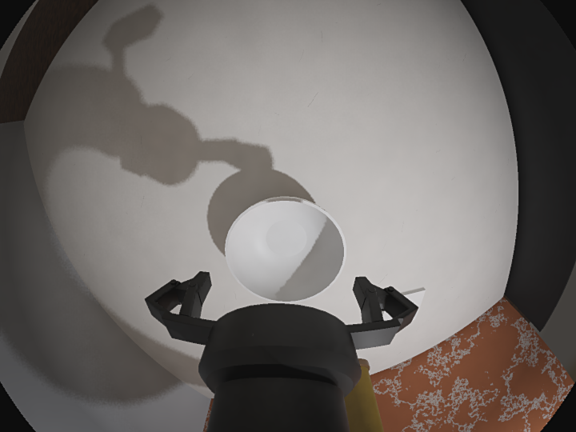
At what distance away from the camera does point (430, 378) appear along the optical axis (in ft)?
1.067

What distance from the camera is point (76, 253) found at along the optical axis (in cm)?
31.3

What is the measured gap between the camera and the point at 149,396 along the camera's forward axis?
336mm

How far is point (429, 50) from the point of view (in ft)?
0.594

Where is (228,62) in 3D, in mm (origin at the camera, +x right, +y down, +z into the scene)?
(-75, -193, 203)

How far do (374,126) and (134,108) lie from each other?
1.117ft

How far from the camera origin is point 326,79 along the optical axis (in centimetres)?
21.1

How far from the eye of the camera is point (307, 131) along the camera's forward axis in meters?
0.234

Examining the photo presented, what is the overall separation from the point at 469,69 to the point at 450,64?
4.7 centimetres

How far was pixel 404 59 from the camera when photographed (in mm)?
192

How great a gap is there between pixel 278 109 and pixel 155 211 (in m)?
0.231

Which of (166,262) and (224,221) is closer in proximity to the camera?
(224,221)

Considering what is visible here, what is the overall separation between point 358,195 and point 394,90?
0.154m

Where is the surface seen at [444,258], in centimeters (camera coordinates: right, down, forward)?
(28.2, 7.7, 29.3)

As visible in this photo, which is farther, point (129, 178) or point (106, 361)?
point (106, 361)

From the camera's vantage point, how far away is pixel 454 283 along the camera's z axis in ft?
1.032

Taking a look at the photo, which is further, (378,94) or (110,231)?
(110,231)

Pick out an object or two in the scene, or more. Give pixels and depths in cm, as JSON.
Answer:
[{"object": "bowl", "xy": [286, 250], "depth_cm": 28.3}]
